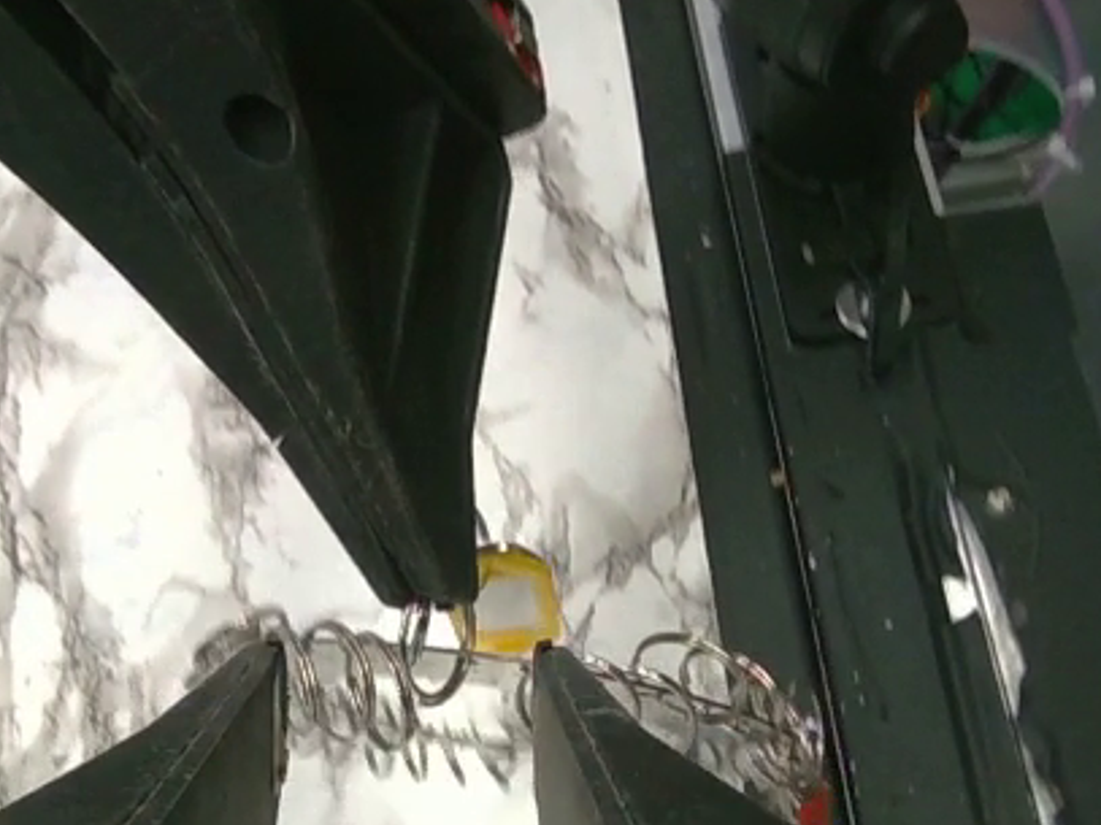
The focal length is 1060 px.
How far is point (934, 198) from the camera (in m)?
0.47
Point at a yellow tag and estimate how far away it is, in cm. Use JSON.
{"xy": [518, 615], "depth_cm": 19.4}
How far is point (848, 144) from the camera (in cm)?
44.0
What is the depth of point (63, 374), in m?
0.51
